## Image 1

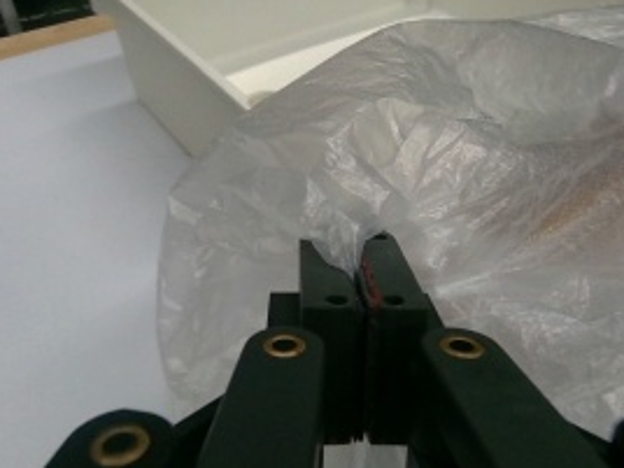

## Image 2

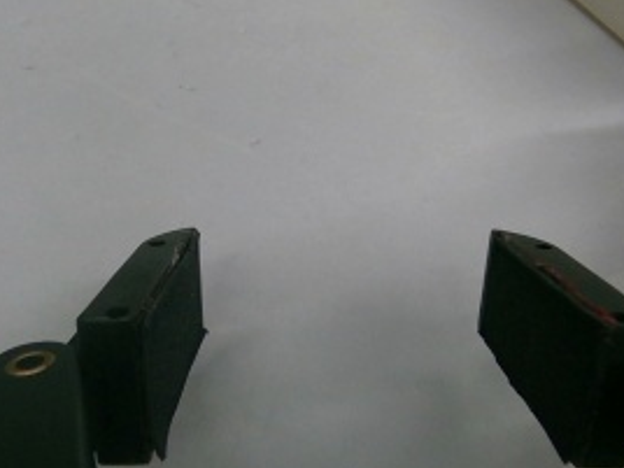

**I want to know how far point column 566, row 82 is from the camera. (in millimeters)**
Approximately 182 millimeters.

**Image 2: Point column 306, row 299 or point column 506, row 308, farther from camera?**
Point column 306, row 299.

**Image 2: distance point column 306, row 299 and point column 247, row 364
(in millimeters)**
Approximately 22 millimeters.

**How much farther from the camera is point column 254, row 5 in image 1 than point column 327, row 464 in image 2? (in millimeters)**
259 millimeters.

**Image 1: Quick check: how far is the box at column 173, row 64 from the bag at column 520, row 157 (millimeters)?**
Approximately 168 millimeters.

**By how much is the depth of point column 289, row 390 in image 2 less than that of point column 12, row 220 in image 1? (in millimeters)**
139 millimeters.

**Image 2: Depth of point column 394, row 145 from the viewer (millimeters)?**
Approximately 157 millimeters.

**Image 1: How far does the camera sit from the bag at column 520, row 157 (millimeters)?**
Approximately 145 millimeters.

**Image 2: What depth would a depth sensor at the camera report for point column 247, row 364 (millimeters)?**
Approximately 114 millimeters.

